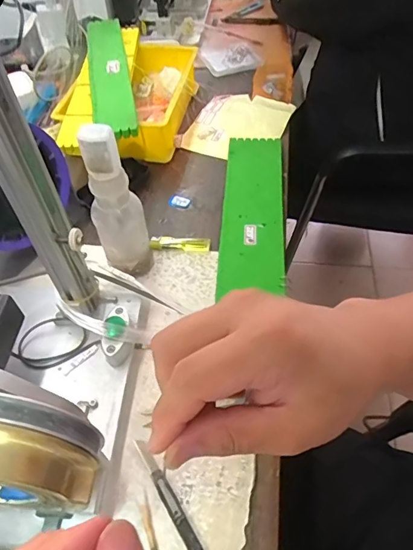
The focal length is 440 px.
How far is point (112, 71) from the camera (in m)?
0.67
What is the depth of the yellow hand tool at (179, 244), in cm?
56.9
